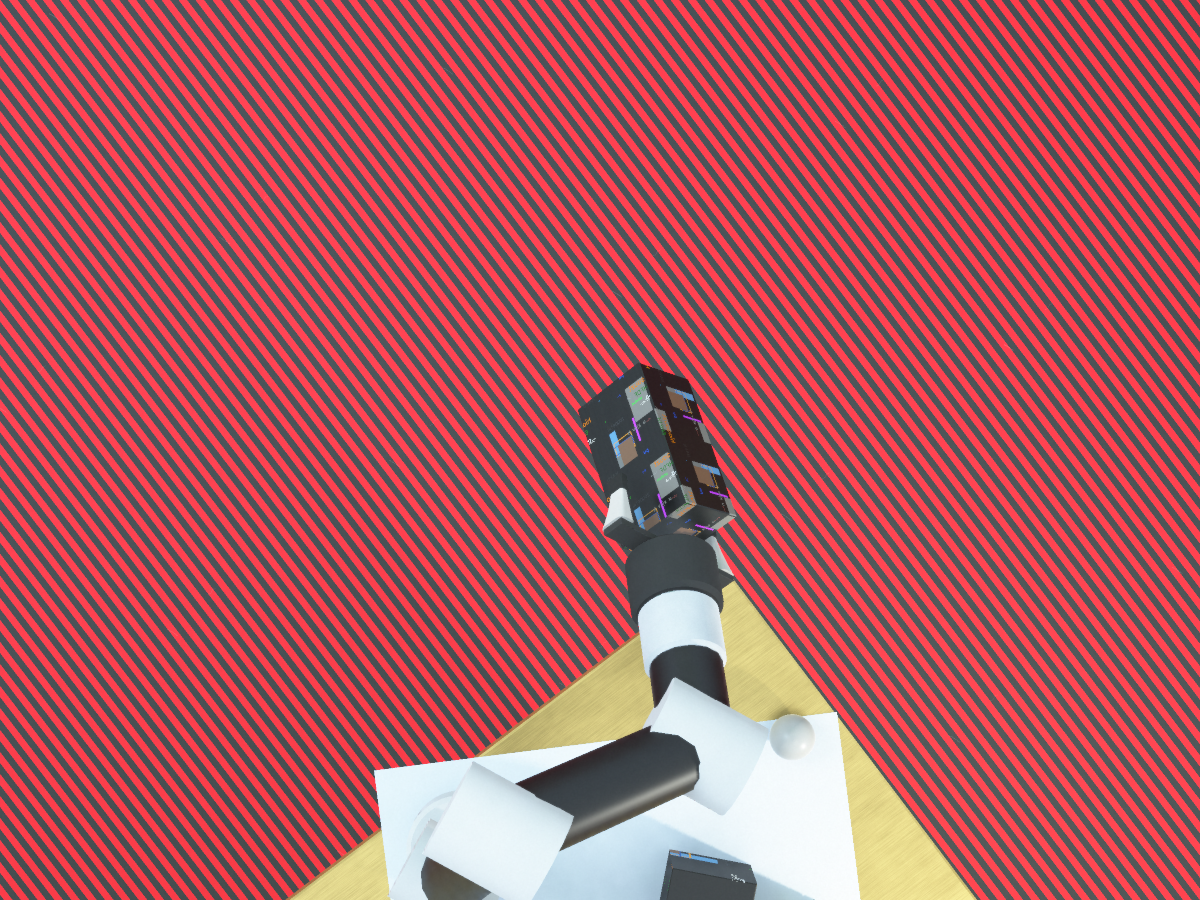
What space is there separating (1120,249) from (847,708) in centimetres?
64.9

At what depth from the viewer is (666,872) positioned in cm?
188.5

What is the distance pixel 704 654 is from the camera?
5.226ft

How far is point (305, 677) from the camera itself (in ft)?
8.71

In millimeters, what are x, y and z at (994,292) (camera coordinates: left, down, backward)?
(-479, -191, -2649)

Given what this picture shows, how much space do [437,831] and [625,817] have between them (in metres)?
0.15

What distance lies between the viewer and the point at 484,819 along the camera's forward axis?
56.23 inches

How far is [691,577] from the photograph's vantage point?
64.03 inches

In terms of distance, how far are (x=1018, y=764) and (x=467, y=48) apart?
109.9 cm

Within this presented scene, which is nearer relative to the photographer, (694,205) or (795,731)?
(795,731)

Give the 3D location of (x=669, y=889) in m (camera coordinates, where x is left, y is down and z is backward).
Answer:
(-0.058, 0.368, -1.825)

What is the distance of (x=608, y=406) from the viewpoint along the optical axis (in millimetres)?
1749

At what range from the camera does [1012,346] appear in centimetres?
265.0

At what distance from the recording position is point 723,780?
153.6 centimetres

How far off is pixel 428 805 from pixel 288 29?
3.748 ft

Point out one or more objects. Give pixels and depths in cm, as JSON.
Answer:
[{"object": "ball", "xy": [792, 737], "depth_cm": 186.3}]

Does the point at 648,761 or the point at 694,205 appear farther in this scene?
the point at 694,205

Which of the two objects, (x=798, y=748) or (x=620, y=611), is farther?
(x=620, y=611)
